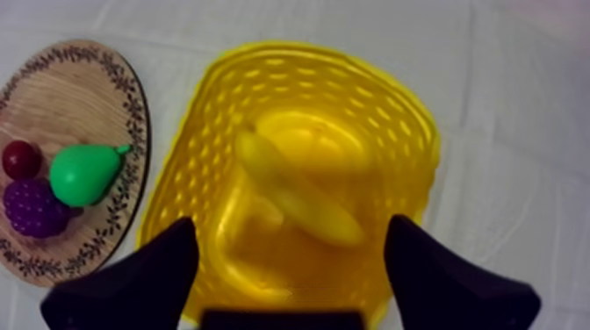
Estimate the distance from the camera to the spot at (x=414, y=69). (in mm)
349
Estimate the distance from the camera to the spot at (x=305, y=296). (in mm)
298
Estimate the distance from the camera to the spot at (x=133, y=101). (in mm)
325
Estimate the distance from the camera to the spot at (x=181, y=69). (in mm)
344
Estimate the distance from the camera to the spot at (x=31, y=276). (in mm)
289
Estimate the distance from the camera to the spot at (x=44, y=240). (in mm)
303
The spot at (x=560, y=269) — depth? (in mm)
313
